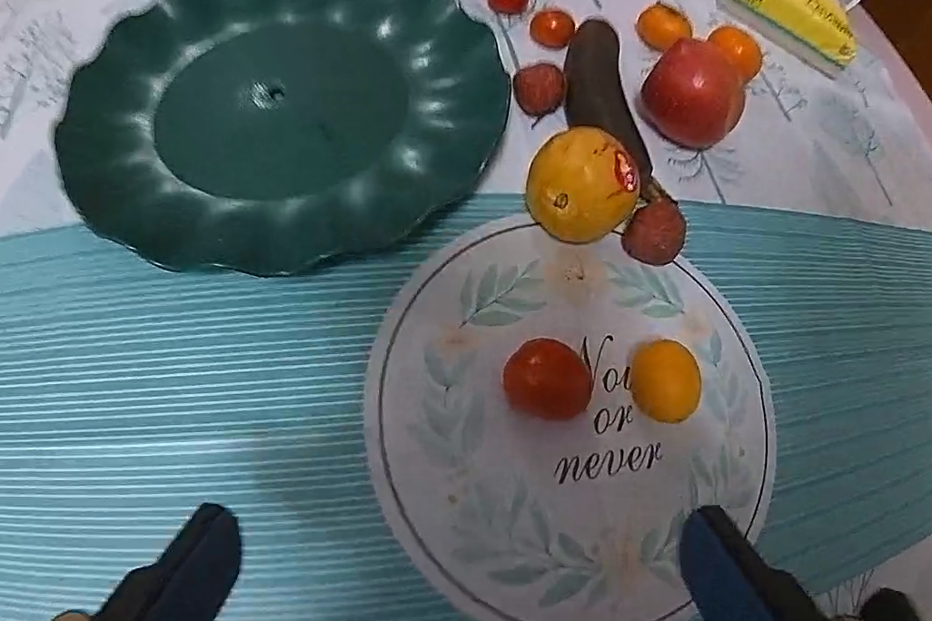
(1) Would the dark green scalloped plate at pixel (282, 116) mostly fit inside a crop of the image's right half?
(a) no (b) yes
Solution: a
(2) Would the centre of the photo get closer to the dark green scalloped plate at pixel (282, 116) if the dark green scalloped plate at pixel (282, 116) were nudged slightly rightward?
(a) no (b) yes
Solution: b
